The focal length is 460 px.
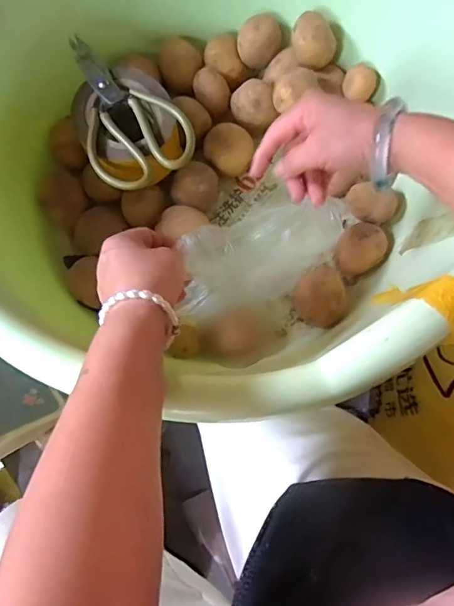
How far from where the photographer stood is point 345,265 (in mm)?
549

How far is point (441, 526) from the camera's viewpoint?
1.039 feet

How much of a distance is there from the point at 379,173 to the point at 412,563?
277 millimetres

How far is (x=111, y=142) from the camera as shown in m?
0.50

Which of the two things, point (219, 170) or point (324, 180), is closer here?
point (324, 180)

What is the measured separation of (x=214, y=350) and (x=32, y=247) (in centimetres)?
23.0

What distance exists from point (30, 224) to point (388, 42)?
0.47 meters

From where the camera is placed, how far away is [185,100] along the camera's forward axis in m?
0.59

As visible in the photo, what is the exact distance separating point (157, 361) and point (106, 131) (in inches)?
12.46

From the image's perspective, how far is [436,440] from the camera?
1.743ft

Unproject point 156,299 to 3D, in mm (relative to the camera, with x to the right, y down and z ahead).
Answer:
(-48, -2, 309)

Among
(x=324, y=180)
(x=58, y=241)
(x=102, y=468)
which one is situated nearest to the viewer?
(x=102, y=468)

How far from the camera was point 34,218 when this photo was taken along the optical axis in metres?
0.54

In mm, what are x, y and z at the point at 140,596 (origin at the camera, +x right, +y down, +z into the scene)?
(-41, 139, 217)

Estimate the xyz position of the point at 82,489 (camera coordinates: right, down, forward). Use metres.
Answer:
(-0.070, 0.091, 0.222)

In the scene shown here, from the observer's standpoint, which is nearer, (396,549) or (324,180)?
(396,549)

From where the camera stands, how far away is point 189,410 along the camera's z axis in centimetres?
32.8

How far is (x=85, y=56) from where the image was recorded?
0.52 meters

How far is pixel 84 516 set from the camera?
0.707 ft

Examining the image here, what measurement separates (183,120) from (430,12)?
28.3 cm

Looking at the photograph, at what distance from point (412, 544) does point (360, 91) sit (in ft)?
1.67

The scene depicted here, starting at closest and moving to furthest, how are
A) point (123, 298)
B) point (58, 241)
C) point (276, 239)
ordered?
point (123, 298) → point (276, 239) → point (58, 241)

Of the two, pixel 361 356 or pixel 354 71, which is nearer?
pixel 361 356
